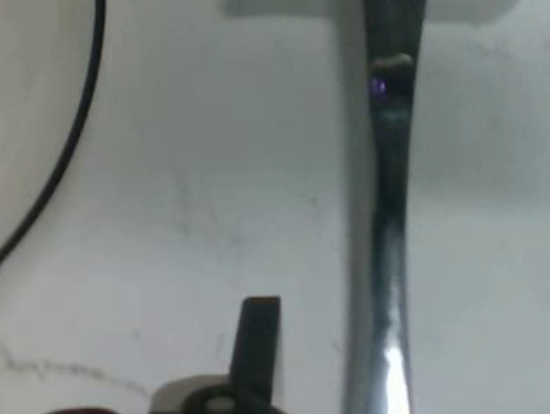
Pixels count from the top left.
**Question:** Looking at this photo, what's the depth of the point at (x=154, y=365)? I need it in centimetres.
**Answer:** 26 centimetres

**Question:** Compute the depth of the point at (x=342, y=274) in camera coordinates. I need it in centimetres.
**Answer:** 26 centimetres

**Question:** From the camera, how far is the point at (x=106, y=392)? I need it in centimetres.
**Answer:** 26 centimetres

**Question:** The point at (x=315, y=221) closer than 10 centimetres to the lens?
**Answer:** no

